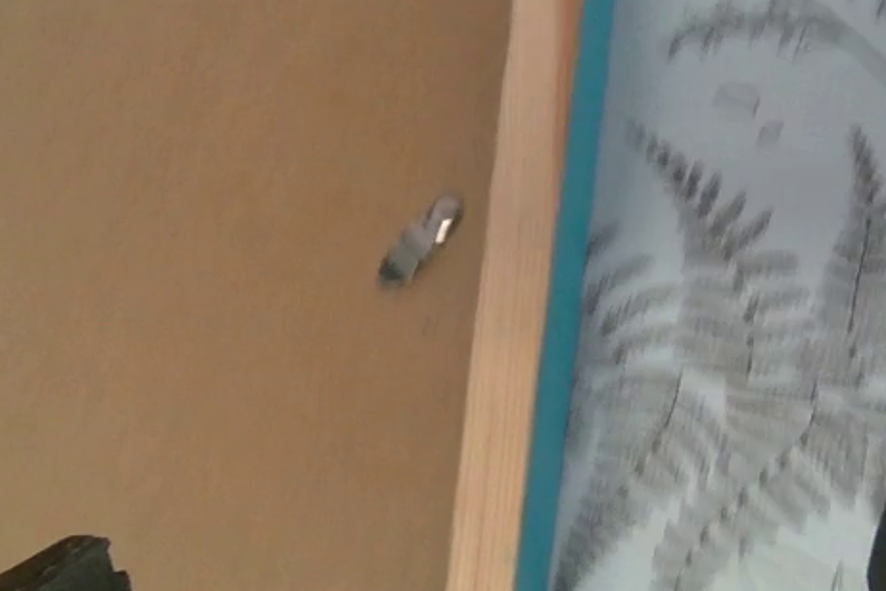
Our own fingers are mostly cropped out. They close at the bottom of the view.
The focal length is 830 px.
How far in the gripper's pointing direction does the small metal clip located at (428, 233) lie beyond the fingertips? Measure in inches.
Approximately 4.1 in.

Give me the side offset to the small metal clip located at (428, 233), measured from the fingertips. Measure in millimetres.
17 mm to the left.

